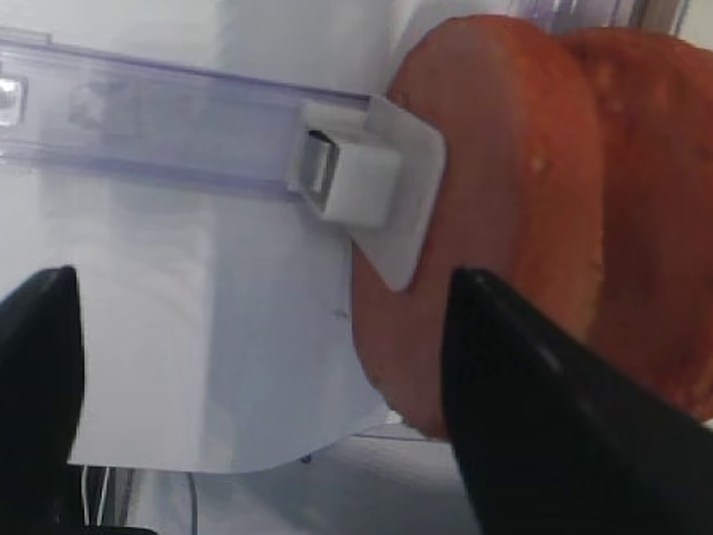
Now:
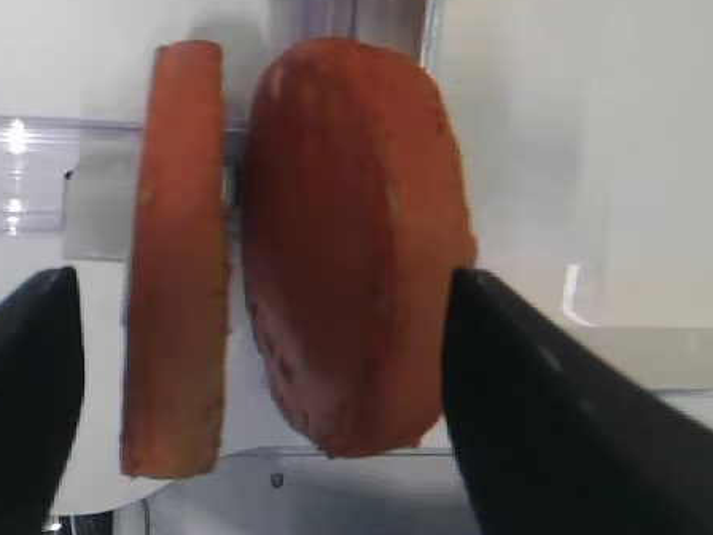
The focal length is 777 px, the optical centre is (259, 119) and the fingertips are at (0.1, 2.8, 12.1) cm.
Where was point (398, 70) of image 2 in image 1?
out of view
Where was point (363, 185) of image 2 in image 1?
[708, 175]
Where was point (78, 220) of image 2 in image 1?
[344, 185]
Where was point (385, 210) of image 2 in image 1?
out of view
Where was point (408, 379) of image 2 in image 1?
out of view
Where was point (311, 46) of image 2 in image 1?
[610, 35]
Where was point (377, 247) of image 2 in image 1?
out of view
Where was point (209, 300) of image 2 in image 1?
[589, 273]
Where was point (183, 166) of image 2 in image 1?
[571, 137]
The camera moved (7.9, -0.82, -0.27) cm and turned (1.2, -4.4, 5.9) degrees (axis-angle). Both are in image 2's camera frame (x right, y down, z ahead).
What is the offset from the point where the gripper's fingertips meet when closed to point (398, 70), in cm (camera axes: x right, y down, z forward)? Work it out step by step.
Match in image 1: out of view, so can't triangulate
Estimated depth ~ 15.7 cm
Right of the camera = (x - centre x) * depth / focal length = (398 - 259) * 15.7 / 777 = 2.8 cm
Down from the camera = (y - centre y) * depth / focal length = (70 - 119) * 15.7 / 777 = -1.0 cm
From the fingertips = (right, down, depth) - fingertips = (2.8, -1.0, 15.7) - (0.1, 2.8, 12.1) = (2.7, -3.8, 3.6) cm
Between the fingers? no
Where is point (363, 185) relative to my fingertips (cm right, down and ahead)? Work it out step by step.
Match in image 1: (708, 175)
Lens distortion: small
With the camera's turn undone = (708, 175) rotated by (-1.2, 4.4, -5.9) degrees = (796, 143)
Shift in x = 796 - 363 = 433 px
Pixels from centre = 796 - 259 = 537 px
Depth = (focal length * move right - pixels from centre * move ahead) / shift = (777 * 7.9 - 537 * (-0.27)) / 433 = (6138.3 - (-144.99)) / 433 = 6283.29 / 433 = 14.5 cm
Right of the camera = (x - centre x) * depth / focal length = (363 - 259) * 14.5 / 777 = 1.9 cm
Down from the camera = (y - centre y) * depth / focal length = (185 - 119) * 14.5 / 777 = 1.2 cm
From the fingertips = (right, down, depth) - fingertips = (1.9, 1.2, 14.5) - (0.1, 2.8, 12.1) = (1.8, -1.6, 2.4) cm
Between the fingers? no
